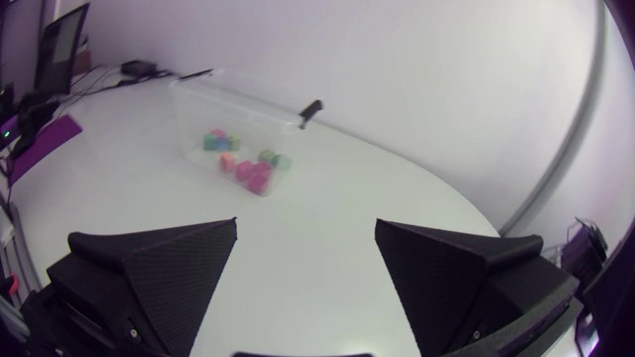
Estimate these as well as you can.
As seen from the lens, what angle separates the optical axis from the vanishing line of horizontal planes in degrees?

Around 37 deg.

